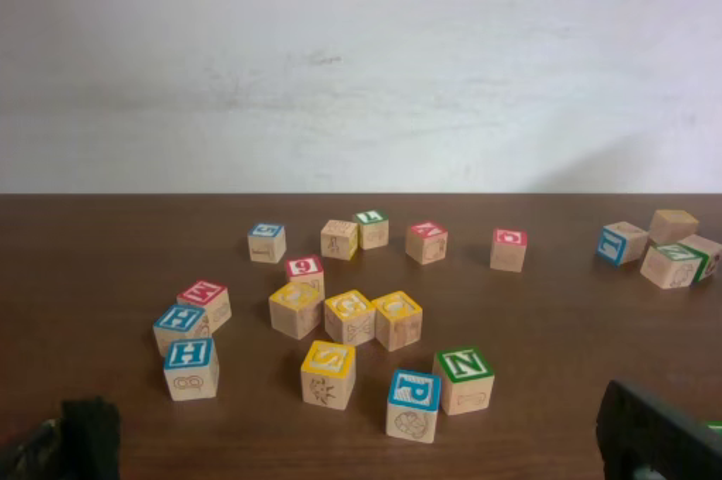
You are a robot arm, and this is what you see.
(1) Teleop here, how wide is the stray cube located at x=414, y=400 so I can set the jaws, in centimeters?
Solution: around 3 cm
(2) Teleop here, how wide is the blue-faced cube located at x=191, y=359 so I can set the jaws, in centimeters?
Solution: around 3 cm
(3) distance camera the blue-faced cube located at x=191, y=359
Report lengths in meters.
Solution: around 0.31 m
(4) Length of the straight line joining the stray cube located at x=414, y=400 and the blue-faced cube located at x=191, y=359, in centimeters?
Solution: around 15 cm
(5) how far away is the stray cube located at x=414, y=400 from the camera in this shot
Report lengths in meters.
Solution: around 0.28 m
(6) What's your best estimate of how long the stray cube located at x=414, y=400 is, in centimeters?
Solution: around 4 cm
